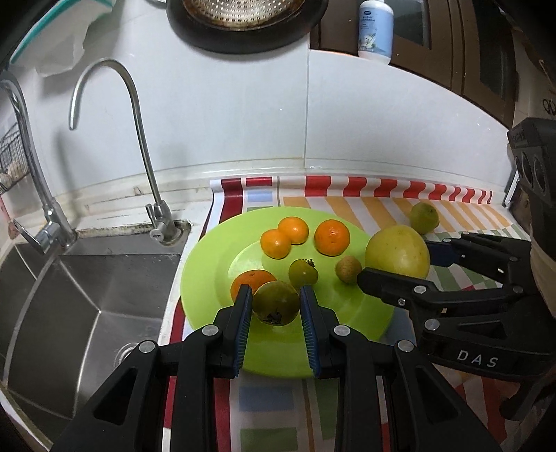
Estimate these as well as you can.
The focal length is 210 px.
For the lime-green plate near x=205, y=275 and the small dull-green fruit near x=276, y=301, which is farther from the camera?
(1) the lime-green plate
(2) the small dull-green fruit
1
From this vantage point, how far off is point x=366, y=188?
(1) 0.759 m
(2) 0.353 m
2
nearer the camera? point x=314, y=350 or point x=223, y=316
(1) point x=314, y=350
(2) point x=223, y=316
1
